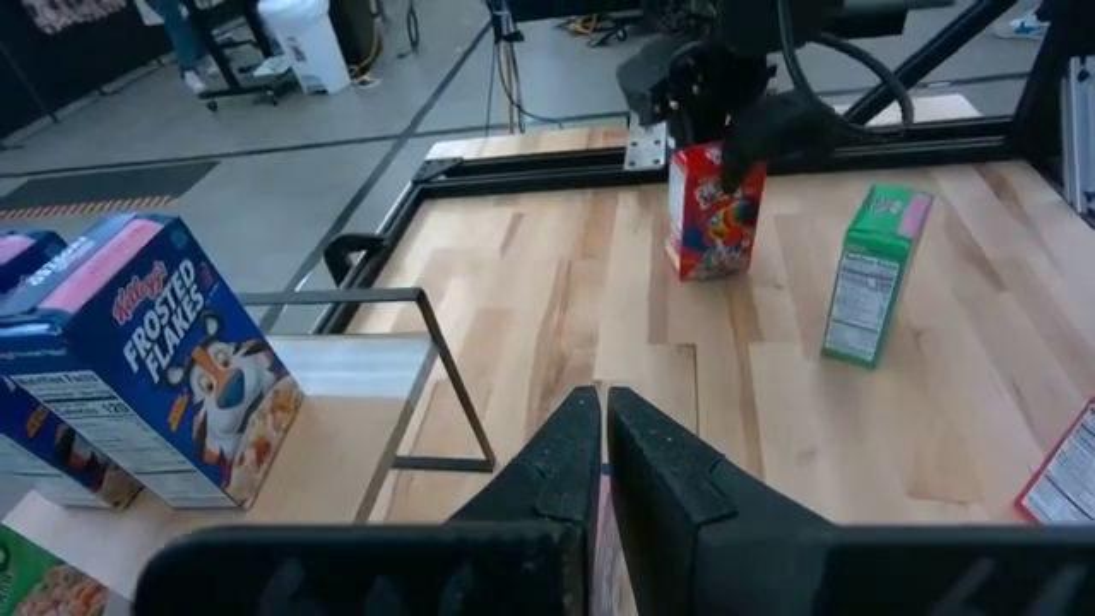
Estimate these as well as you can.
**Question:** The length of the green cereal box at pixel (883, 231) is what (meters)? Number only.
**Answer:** 0.137

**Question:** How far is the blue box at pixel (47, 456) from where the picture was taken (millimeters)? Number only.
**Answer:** 242

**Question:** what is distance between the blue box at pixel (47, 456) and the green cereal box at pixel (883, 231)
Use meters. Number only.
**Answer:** 0.479

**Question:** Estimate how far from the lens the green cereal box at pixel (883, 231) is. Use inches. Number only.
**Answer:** 14.6

